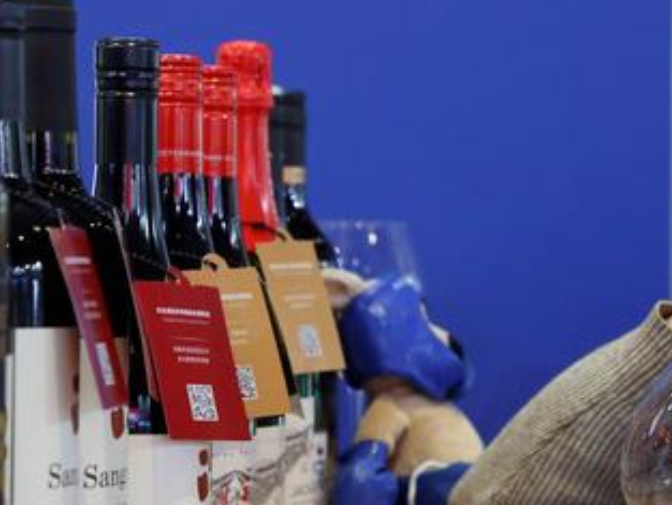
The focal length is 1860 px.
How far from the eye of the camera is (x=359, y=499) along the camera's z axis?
1580 millimetres

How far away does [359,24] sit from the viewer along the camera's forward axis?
2.14m

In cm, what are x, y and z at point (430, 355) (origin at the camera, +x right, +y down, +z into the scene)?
(9, 9, 170)

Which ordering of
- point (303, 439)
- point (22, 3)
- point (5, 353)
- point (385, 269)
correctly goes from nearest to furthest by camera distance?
point (5, 353), point (22, 3), point (303, 439), point (385, 269)

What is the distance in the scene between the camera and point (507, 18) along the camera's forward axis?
6.81 feet

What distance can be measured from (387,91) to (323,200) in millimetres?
150

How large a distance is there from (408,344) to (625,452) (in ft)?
1.74

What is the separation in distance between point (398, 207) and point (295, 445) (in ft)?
2.43

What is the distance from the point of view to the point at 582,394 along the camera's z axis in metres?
1.54

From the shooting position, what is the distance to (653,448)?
116cm

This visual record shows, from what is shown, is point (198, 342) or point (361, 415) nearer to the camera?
point (198, 342)

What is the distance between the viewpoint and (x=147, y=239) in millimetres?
1188

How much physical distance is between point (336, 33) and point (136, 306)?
1101mm

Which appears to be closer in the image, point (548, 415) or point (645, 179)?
point (548, 415)

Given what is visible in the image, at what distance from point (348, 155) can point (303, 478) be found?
74 cm

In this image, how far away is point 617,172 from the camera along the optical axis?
6.62ft

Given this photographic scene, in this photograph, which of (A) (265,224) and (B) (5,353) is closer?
(B) (5,353)

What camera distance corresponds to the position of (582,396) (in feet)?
5.05

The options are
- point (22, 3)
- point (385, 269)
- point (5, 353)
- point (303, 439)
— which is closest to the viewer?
point (5, 353)

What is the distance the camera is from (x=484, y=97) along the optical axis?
2.08 m

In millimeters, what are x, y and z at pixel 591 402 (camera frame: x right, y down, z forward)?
(212, 125, 1533)

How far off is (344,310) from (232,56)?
33 cm

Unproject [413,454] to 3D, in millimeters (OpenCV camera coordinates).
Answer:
(70, 184, 1690)
